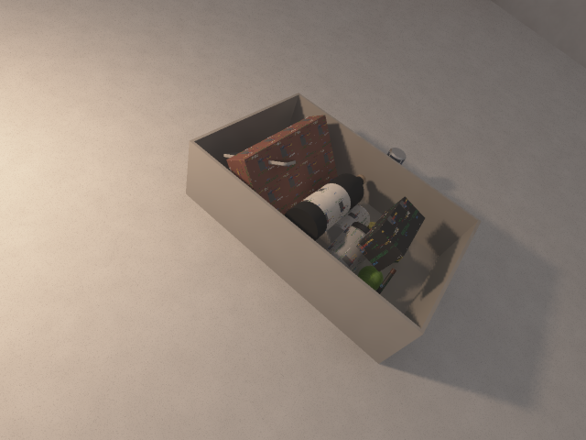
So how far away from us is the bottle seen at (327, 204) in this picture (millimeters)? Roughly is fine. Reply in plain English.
Looks like 756 millimetres.
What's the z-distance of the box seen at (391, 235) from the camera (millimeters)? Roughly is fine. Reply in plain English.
Estimated at 676 millimetres.
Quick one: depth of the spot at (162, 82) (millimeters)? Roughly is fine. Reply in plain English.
The spot at (162, 82) sits about 1131 millimetres away.
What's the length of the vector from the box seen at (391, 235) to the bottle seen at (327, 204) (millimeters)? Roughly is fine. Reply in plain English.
Around 156 millimetres.
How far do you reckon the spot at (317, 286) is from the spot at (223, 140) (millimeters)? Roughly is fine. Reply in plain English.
About 412 millimetres apart.
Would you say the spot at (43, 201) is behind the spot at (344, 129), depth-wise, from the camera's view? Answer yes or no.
No
